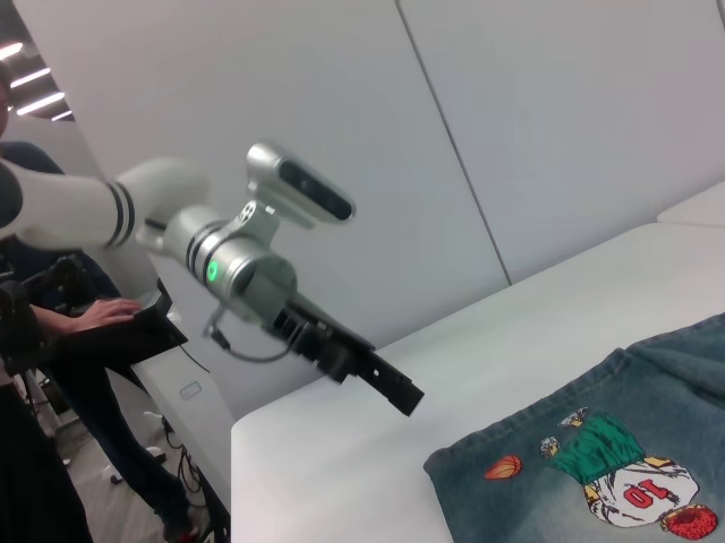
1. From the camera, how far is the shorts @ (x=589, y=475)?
42.6 cm
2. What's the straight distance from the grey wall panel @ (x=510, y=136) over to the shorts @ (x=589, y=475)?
52.6 cm
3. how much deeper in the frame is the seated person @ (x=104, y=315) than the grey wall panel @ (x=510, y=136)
99.6 cm
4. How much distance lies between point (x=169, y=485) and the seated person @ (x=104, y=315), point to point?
70.9 cm
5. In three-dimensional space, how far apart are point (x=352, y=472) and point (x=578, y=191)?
50.4 cm
